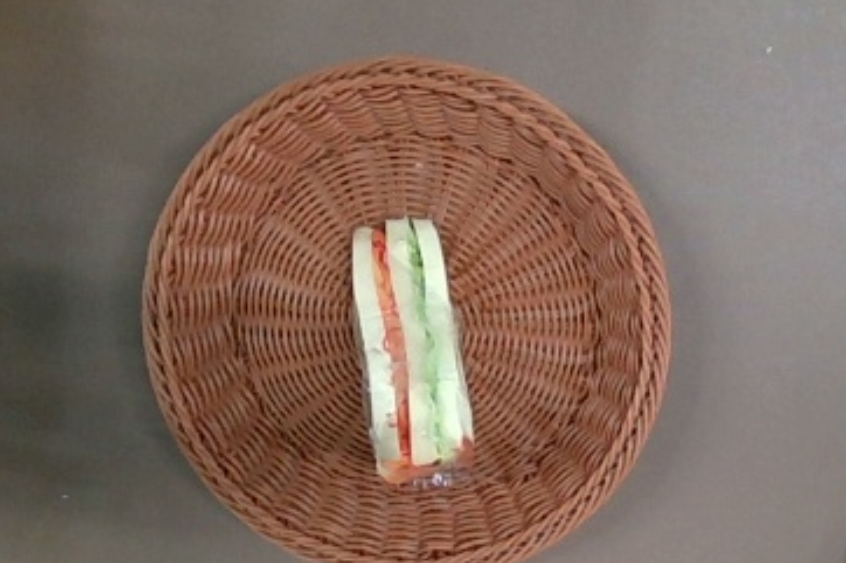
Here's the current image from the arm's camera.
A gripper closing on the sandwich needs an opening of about 4.9cm.
